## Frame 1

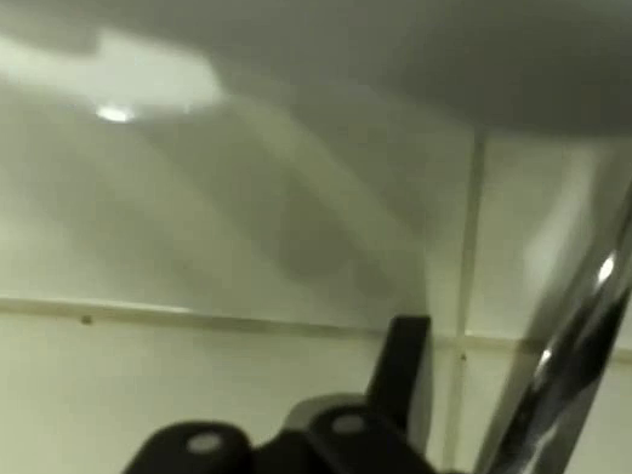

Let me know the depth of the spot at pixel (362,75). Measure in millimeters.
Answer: 169 millimetres
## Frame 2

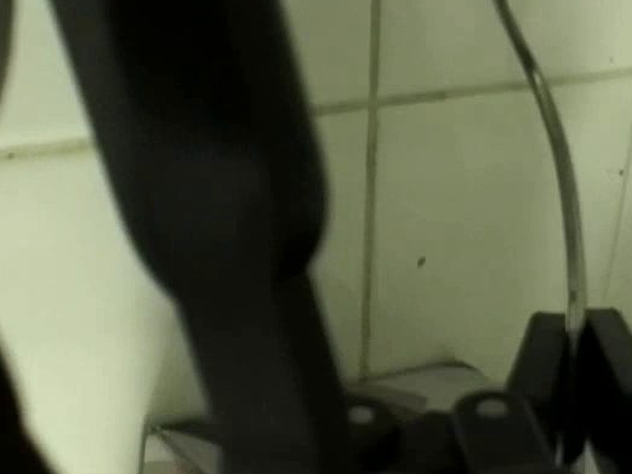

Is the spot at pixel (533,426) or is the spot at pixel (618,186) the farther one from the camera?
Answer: The spot at pixel (618,186)
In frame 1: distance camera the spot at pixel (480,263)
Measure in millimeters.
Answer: 171 millimetres
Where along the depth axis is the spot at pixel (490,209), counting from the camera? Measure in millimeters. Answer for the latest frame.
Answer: 284 millimetres
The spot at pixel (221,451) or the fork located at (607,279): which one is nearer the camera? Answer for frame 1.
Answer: The spot at pixel (221,451)
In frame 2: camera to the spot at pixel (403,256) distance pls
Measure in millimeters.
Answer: 271 millimetres
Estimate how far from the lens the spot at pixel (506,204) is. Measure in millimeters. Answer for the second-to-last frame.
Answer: 172 millimetres
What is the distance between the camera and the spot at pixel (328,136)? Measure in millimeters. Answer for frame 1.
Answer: 168 millimetres
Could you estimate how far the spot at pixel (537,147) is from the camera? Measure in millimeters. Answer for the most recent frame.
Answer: 285 millimetres
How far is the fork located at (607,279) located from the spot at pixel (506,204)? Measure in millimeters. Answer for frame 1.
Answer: 26 millimetres
